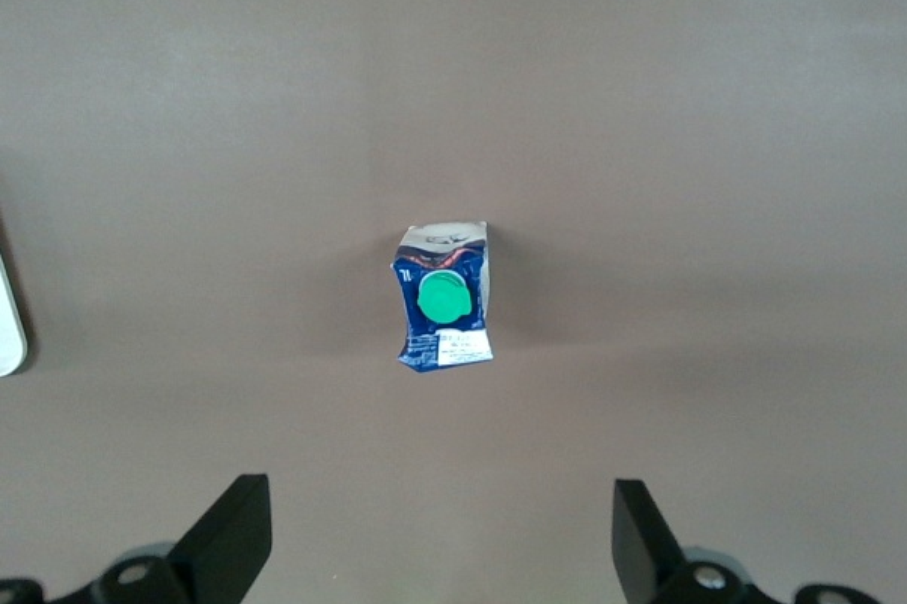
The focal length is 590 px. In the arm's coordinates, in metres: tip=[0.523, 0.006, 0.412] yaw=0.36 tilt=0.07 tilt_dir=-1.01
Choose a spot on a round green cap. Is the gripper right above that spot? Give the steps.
Round green cap: at (443, 292)
Spot straight below the gripper: (460, 311)
Error right in the picture ≈ -0.012 m
Error up in the picture ≈ 0.012 m
Picture right, in the arm's axes = (cos(yaw), sin(yaw)) = (cos(0.36), sin(0.36)) = (0.936, 0.352)
Picture up, in the arm's axes = (-sin(yaw), cos(yaw)) = (-0.352, 0.936)
Move = error right · picture right + error up · picture up = -0.012 · (0.936, 0.352) + 0.012 · (-0.352, 0.936) = (-0.015, 0.007) m
Target = tip + move = (0.523, 0.006) + (-0.015, 0.007) = (0.508, 0.013) m
Length of the move = √((-0.015)² + 0.007²) = 0.017 m
Lined up (within 0.02 m)? 0.017 < 0.02, so yes
